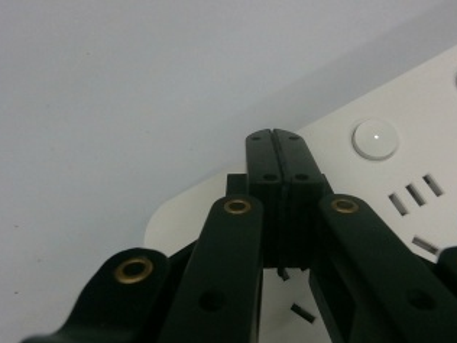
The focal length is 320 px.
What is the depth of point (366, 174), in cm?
10.5
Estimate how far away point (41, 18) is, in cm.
20.6
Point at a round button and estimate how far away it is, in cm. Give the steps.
Pixel: (375, 138)
Endpoints: (352, 140), (398, 140)
Size in pixels = 398 - 352 = 46 px
True size: about 1.5 cm
Depth = focal length * true size / size in pixels = 320 * 1.5 / 46 = 10.4 cm
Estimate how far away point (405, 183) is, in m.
0.102
